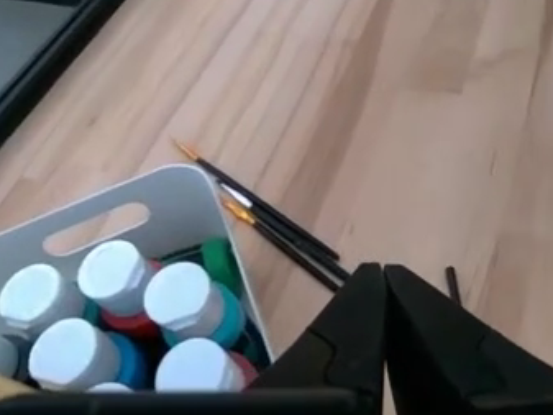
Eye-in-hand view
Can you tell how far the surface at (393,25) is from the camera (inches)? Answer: 16.7
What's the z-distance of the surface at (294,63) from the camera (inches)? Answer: 16.7
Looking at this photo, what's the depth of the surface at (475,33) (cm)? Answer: 39.7
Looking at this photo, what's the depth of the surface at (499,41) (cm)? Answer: 38.7
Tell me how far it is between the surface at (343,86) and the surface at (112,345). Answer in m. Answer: 0.258
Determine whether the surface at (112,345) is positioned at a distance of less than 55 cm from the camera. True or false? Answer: True
